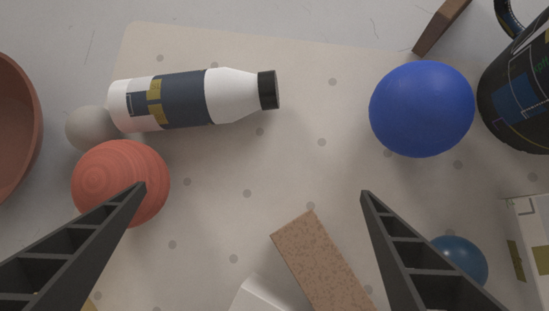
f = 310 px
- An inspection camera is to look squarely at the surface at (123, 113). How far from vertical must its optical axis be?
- Approximately 33 deg.
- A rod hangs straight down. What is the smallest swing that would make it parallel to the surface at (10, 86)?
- Approximately 45 deg.
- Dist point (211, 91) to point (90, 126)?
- Approximately 10.0 centimetres.
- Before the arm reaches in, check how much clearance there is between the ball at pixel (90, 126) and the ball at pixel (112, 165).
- Approximately 0.9 centimetres.
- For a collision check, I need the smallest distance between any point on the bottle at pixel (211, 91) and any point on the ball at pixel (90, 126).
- Approximately 0.8 centimetres.
